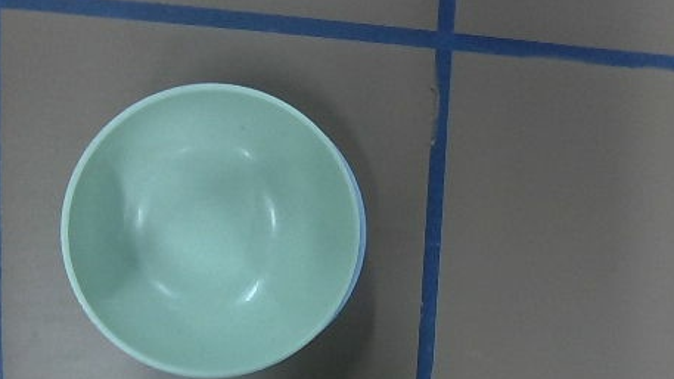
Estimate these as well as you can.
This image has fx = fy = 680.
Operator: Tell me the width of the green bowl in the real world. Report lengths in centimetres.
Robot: 13.7 cm
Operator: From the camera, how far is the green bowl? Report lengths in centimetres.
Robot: 37.2 cm
